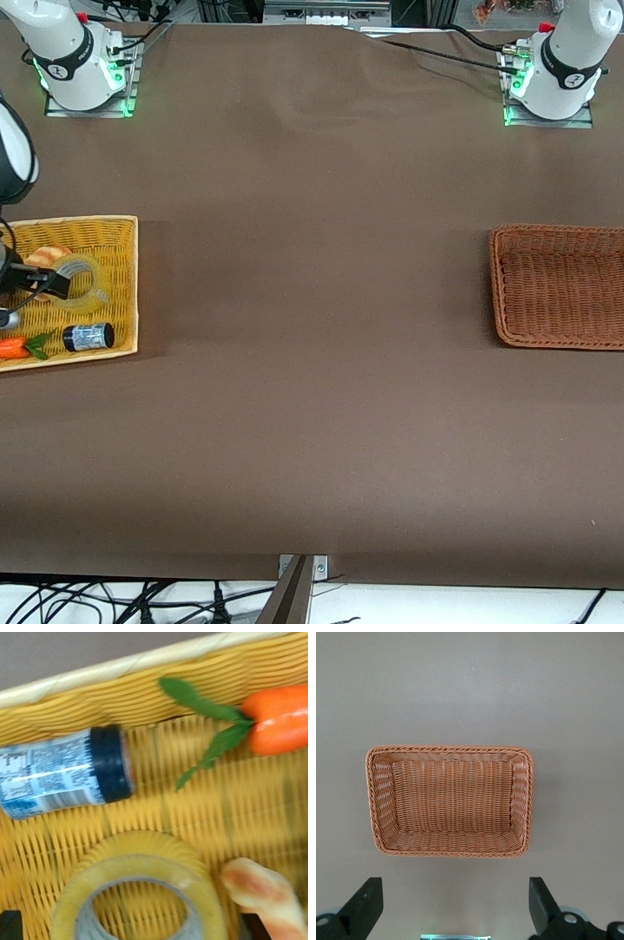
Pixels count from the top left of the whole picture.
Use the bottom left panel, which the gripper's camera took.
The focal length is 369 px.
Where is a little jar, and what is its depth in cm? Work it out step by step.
Location: (63, 772)
Edge pixels: (54, 740), (67, 807)
Size in the image = √((67 − 54)² + (807 − 740)²) = 68 px
Actual size ≈ 4.1 cm
Depth = focal length × actual size ÷ size in the image = 369 × 4.1 ÷ 68 = 22.2 cm
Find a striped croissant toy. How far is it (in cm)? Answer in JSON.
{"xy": [267, 911], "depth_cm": 24.8}
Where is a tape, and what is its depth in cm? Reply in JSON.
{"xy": [140, 930], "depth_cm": 29.0}
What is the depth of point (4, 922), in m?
0.14
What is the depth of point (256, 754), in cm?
25.7
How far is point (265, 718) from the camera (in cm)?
21.7
